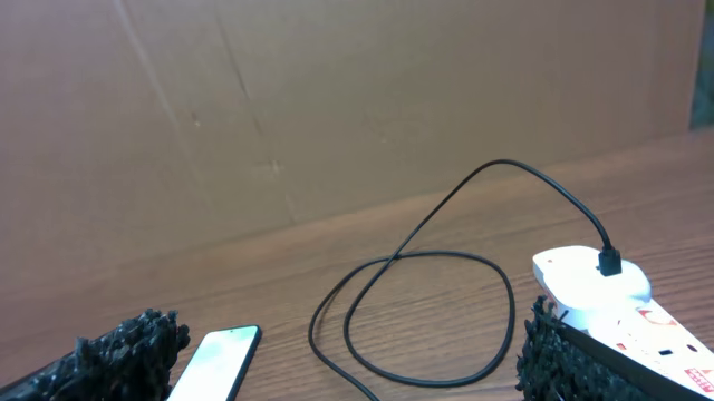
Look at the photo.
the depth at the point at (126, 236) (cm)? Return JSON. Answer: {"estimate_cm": 70.3}
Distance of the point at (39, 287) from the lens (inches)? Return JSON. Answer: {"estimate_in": 29.5}
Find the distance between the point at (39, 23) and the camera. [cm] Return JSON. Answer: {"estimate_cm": 55.0}
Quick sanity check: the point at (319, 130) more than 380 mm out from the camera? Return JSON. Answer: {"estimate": true}
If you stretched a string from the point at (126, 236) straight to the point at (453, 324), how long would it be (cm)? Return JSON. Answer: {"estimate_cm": 64.5}
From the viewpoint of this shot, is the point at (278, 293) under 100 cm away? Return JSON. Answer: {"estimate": true}
